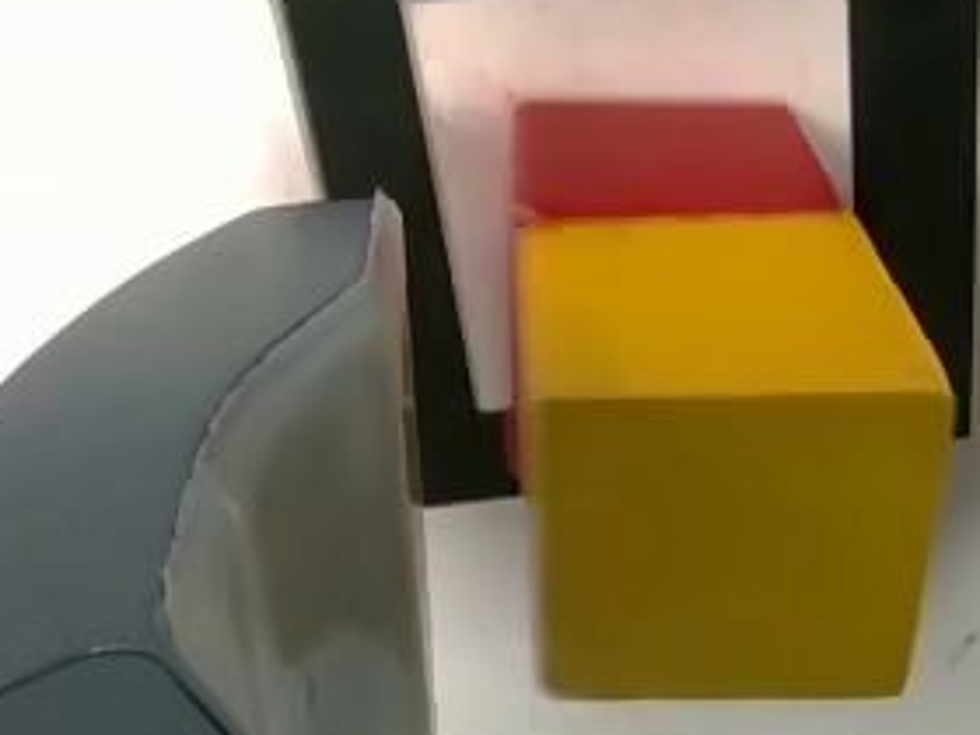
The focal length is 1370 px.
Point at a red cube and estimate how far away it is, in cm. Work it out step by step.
Location: (666, 159)
Opposite edges: (514, 177), (802, 139)
Span in the image = sqrt((802 - 514)**2 + (177 - 139)**2) = 290 px
True span ~ 4.0 cm
Distance from the camera = focal length * true span / span in the image = 1370 * 4.0 / 290 = 18.9 cm
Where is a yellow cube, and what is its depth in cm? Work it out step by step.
Location: (726, 446)
Opposite edges: (525, 466), (945, 451)
Span in the image = sqrt((945 - 525)**2 + (466 - 451)**2) = 420 px
True span ~ 4.1 cm
Distance from the camera = focal length * true span / span in the image = 1370 * 4.1 / 420 = 13.4 cm
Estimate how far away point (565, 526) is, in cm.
14.1
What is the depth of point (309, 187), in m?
0.210
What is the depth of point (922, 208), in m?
0.207
